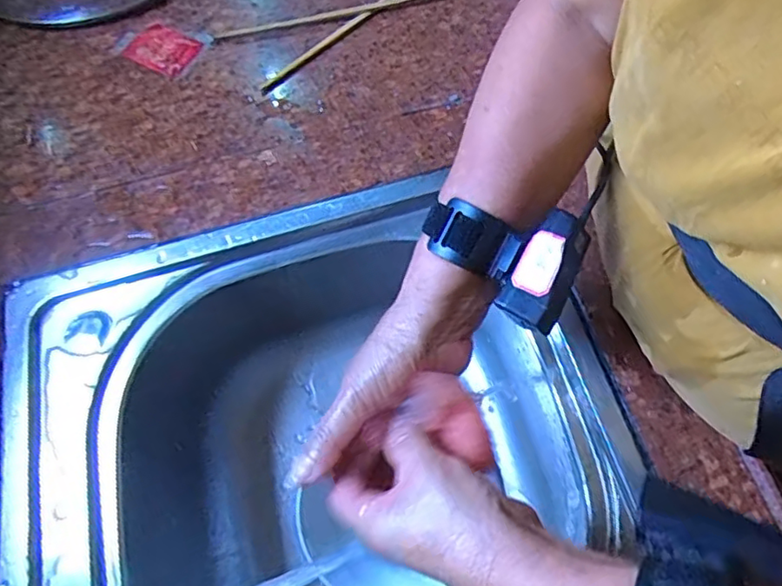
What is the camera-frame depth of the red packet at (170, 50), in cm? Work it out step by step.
Edges: (117, 51), (211, 37)
Real size across the line of sight ≈ 9.0 cm
Size in the image = √((211 - 117)² + (51 - 37)²) = 95 px
Focal length ≈ 590 px
Distance = focal length · real size / size in the image = 590 · 9.0 / 95 = 55.9 cm
